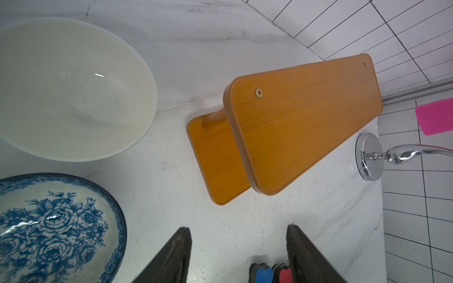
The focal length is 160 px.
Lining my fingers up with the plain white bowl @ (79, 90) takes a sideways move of 7.0 in left.
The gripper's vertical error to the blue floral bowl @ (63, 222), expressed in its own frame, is 2.1 in down.
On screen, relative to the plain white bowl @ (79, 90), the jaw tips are lower.
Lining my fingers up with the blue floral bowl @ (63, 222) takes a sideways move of 6.9 in left.
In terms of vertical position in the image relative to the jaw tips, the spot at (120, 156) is further up.
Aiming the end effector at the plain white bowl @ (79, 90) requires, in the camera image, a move up.
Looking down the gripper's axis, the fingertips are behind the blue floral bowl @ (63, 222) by 1.9 in.
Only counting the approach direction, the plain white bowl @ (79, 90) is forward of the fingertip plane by 4.9 in.
